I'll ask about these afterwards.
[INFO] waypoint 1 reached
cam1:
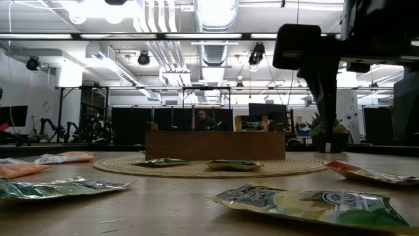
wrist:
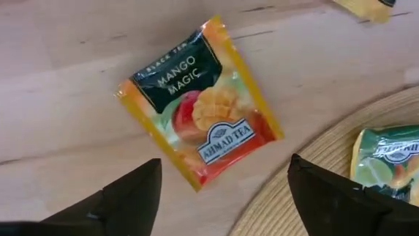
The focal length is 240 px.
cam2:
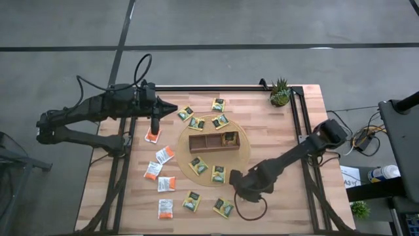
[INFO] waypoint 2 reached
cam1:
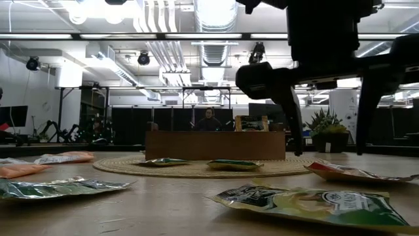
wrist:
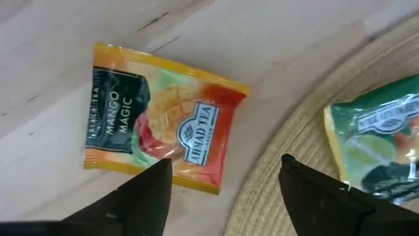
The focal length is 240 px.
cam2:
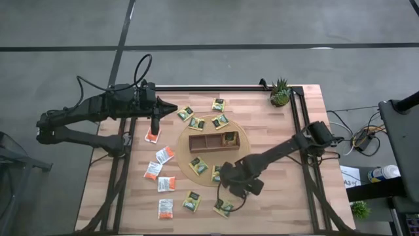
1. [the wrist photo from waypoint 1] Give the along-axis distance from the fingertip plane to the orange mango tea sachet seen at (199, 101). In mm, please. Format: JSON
{"answer_mm": 32}
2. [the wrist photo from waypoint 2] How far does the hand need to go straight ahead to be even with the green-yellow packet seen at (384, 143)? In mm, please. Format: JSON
{"answer_mm": 23}
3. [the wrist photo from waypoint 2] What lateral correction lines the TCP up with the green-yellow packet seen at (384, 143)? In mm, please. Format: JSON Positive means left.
{"left_mm": -87}
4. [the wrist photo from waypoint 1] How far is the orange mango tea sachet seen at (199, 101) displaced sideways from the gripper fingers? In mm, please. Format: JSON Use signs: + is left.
{"left_mm": 15}
